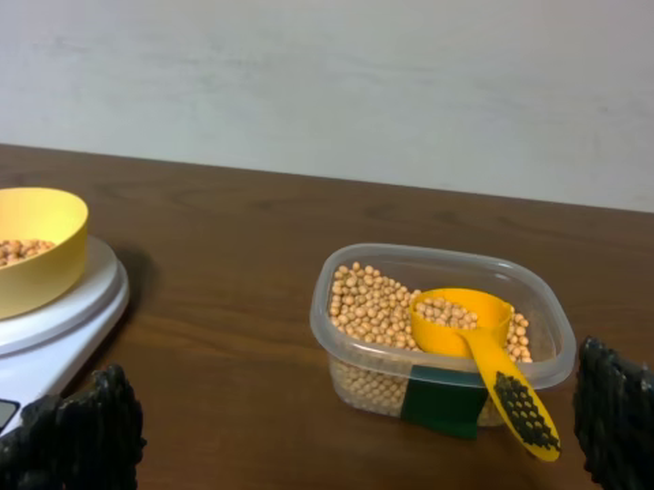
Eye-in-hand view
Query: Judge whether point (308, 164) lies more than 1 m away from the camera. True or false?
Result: False.
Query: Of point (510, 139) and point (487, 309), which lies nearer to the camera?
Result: point (487, 309)
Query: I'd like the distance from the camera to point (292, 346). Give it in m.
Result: 0.343
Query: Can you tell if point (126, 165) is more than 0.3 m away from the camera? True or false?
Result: True.
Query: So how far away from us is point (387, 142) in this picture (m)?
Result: 0.593
